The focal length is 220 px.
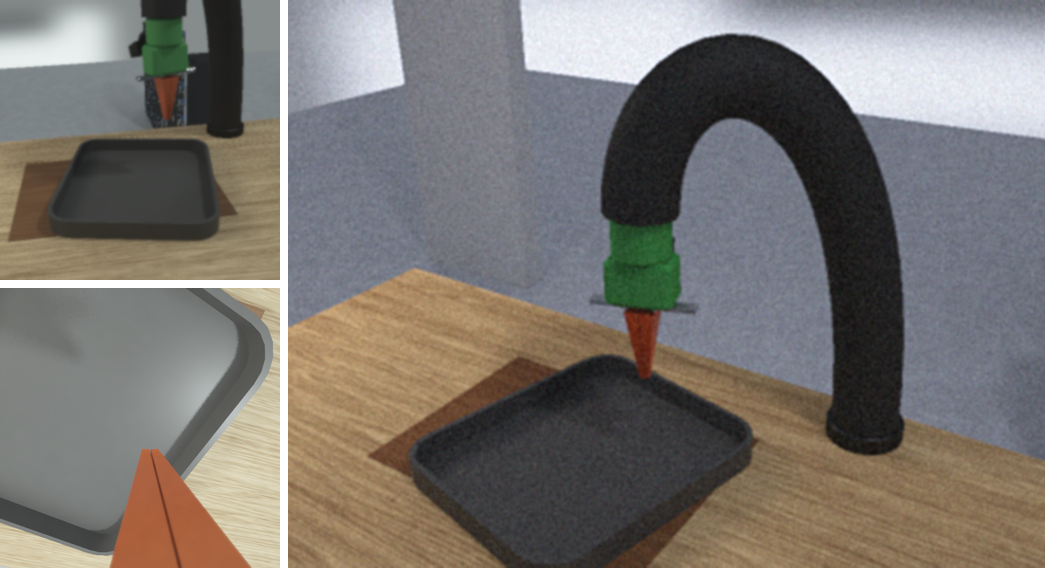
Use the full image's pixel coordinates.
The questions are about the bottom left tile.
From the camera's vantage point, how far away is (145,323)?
0.655 ft

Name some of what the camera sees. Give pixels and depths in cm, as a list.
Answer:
- tray (87,398): 22.5 cm

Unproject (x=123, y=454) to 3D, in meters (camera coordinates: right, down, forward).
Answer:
(-0.019, 0.031, 0.255)

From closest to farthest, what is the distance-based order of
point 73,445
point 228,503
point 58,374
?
point 58,374, point 73,445, point 228,503

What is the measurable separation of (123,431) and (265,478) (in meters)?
0.192

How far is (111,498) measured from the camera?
282 millimetres

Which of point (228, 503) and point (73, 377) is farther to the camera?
point (228, 503)

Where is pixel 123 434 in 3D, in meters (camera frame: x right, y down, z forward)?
(-0.018, 0.007, 0.245)

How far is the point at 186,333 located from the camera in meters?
0.205

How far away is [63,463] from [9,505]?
0.093 m

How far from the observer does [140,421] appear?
0.239m

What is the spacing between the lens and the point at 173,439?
0.250 m

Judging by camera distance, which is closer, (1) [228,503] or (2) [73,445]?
(2) [73,445]

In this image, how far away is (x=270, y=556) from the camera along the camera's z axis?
35.2 cm

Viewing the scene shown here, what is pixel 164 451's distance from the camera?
256 mm

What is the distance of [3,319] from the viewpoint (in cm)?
19.1

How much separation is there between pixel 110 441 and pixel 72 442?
42 mm

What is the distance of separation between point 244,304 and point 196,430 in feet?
0.412
